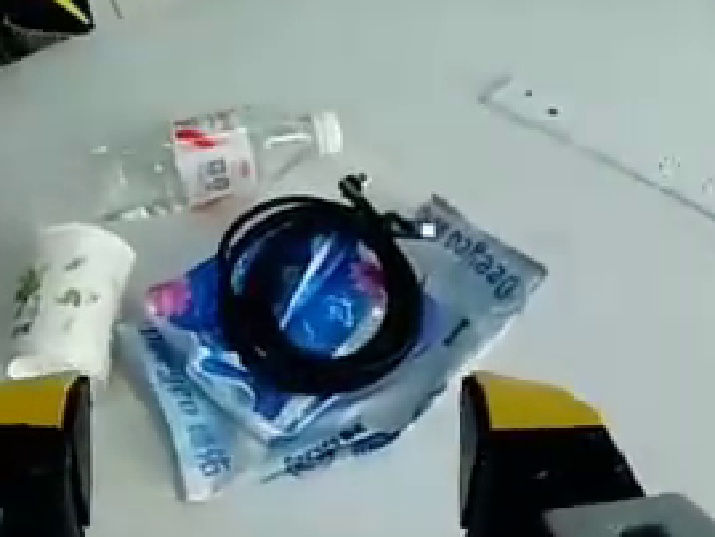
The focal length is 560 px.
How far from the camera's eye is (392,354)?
27.6 cm

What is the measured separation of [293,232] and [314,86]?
23.5cm

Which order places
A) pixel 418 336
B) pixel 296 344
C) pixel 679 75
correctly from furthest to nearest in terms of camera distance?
1. pixel 679 75
2. pixel 418 336
3. pixel 296 344

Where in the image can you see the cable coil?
[301,280]

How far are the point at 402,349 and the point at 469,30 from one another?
412 mm

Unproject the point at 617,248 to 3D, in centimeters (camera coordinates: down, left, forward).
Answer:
(-0.4, -17.3, 34.6)

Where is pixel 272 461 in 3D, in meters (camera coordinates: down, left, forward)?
(0.092, 0.036, 0.252)

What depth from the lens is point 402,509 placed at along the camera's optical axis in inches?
9.67

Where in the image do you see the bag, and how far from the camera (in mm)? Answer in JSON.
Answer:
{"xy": [461, 285], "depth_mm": 316}

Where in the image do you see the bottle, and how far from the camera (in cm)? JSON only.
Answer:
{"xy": [203, 160], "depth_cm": 34.6}

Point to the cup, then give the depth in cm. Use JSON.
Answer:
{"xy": [67, 301], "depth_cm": 25.5}

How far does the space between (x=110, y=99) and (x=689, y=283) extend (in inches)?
20.11

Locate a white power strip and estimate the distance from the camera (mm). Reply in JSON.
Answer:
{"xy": [647, 184], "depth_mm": 386}

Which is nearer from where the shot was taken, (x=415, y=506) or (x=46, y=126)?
(x=415, y=506)

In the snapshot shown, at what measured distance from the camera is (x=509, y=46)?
53.1 centimetres

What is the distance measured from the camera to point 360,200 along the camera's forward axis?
312 millimetres

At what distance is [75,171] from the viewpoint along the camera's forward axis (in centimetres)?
40.8

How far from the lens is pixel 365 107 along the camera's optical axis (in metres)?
0.461

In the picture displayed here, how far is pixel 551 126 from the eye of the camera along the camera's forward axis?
0.436 metres

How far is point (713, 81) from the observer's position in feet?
1.580

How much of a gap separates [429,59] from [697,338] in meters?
0.361

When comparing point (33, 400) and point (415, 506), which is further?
point (415, 506)
